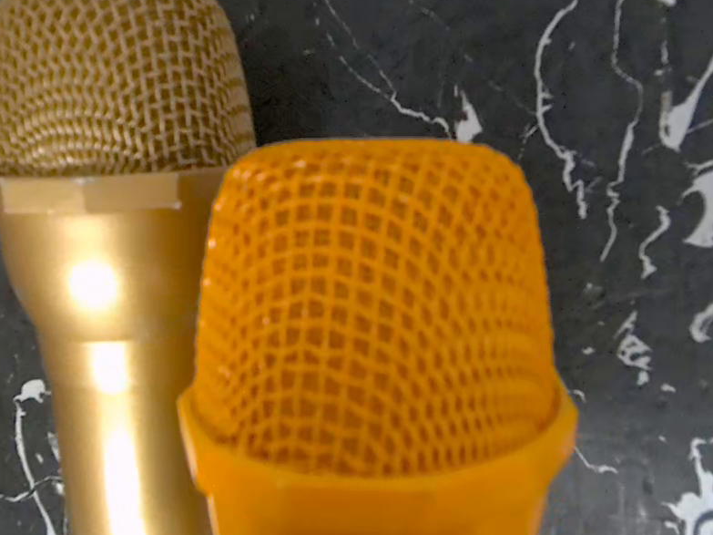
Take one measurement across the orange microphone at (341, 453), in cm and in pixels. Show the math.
Physical span ≈ 4.6 cm
Edges: (188, 453), (569, 453)
Span in pixels = 569 − 188 = 381 px
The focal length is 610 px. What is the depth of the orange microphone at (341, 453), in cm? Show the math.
Depth = focal length × physical span ÷ span in pixels = 610 × 4.6 ÷ 381 = 7.4 cm
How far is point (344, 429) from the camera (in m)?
0.066
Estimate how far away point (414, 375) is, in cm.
6.8
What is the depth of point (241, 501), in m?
0.068
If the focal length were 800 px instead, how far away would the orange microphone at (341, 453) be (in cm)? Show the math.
Depth = focal length × physical span ÷ span in pixels = 800 × 4.6 ÷ 381 = 9.7 cm
